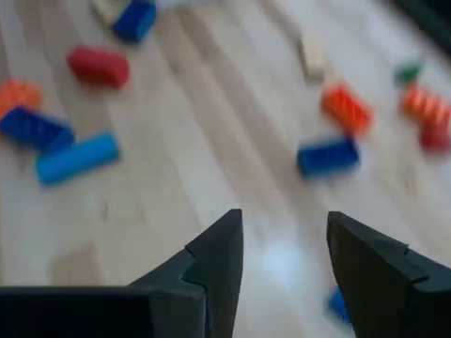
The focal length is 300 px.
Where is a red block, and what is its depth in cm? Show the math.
Location: (100, 67)
Edges: (93, 84), (103, 49)
Size in pixels = √((103 - 93)² + (84 - 49)²) = 36 px
Actual size ≈ 4.3 cm
Distance from the camera = focal length · actual size / size in pixels = 300 · 4.3 / 36 = 35.8 cm
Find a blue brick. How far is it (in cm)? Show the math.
Location: (38, 130)
Edges: (3, 117), (70, 144)
Size in pixels = √((70 - 3)² + (144 - 117)²) = 72 px
Actual size ≈ 7.0 cm
Distance from the camera = focal length · actual size / size in pixels = 300 · 7.0 / 72 = 29.2 cm
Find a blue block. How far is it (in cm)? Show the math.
Location: (91, 153)
Edges: (72, 147), (82, 172)
Size in pixels = √((82 - 72)² + (172 - 147)²) = 27 px
Actual size ≈ 2.8 cm
Distance from the camera = focal length · actual size / size in pixels = 300 · 2.8 / 27 = 31.1 cm
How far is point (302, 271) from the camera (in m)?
0.29
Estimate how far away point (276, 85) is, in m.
0.40
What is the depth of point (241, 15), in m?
0.47
